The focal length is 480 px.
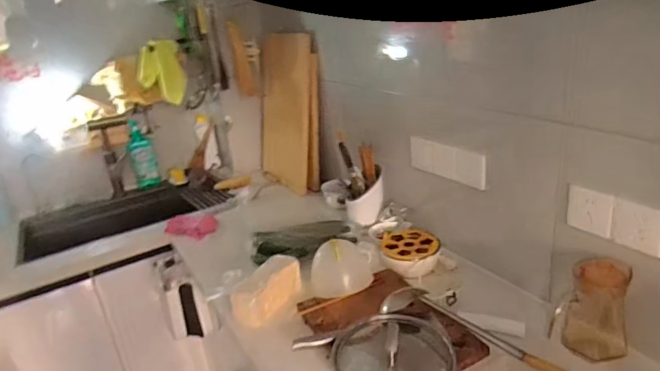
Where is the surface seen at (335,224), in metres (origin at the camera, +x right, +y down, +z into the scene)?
(0.014, 0.110, 1.365)

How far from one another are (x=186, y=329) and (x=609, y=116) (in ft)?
4.11

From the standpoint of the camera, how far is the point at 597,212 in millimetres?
881

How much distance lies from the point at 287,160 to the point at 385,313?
43.83 inches

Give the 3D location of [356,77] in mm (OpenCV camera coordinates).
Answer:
(126, -517, 2301)

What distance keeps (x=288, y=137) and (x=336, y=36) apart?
549 mm

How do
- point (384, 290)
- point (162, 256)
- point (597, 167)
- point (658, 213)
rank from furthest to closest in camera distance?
point (162, 256) > point (384, 290) > point (597, 167) > point (658, 213)

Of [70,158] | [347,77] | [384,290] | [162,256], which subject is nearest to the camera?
[384,290]

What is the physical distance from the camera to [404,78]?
237.6cm

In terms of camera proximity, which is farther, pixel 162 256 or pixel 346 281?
pixel 162 256

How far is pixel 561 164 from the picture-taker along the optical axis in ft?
3.08

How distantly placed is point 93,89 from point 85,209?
0.47 metres

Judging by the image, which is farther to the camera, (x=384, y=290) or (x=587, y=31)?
(x=384, y=290)

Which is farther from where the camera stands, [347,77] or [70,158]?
[347,77]

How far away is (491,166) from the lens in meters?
1.12

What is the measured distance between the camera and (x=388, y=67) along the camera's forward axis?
7.717 ft

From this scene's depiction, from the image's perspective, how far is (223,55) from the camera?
1.82 meters

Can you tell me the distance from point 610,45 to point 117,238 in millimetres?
1506

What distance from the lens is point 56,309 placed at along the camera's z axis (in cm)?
164.3

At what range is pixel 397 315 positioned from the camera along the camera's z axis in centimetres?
100.4

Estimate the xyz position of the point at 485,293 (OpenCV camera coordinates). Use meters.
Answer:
(0.374, 0.260, 1.158)

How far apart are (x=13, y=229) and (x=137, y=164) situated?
1.662 ft

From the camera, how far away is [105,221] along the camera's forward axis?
77.67 inches
